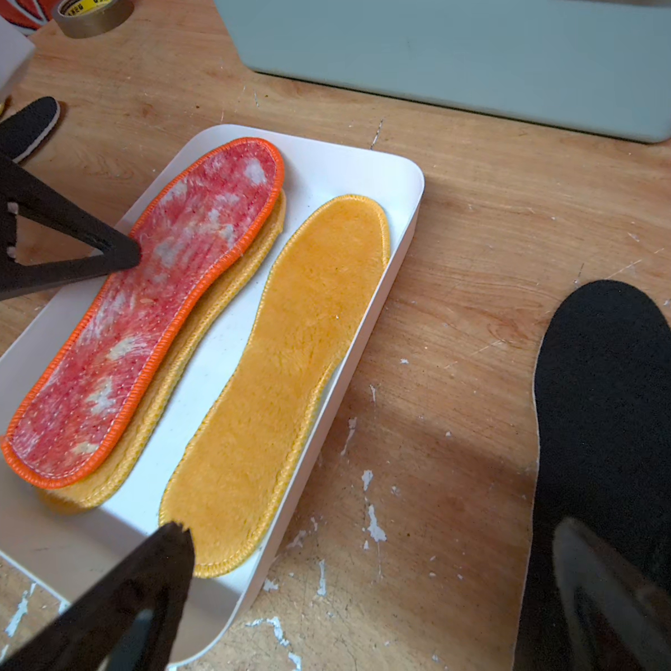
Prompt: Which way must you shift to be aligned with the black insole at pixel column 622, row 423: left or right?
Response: right

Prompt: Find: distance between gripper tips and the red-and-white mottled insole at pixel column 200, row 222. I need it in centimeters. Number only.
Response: 24.0

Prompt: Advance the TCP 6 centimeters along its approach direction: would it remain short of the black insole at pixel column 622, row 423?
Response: yes

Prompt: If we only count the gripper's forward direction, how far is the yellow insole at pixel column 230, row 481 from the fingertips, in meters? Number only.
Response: 0.079

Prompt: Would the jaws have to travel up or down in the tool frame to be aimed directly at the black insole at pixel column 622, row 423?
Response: down

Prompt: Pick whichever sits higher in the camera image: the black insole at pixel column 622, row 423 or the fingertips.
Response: the black insole at pixel column 622, row 423

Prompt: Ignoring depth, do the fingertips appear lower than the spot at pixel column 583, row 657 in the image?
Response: no

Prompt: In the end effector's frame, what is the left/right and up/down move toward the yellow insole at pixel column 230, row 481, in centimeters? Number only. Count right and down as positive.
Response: -7.4, 6.7

